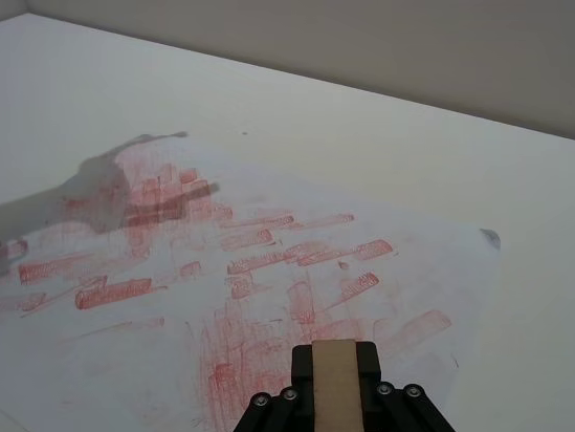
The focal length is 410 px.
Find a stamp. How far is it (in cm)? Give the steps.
Position in the image: (336, 391)
Endpoints: (313, 391), (359, 389)
Span in the image = sqrt((359 - 313)^2 + (391 - 389)^2) = 46 px
True span: about 1.6 cm
Depth = focal length * true span / span in the image = 410 * 1.6 / 46 = 14.3 cm
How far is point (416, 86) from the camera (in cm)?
35.5
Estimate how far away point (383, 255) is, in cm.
23.9
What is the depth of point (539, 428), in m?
0.17
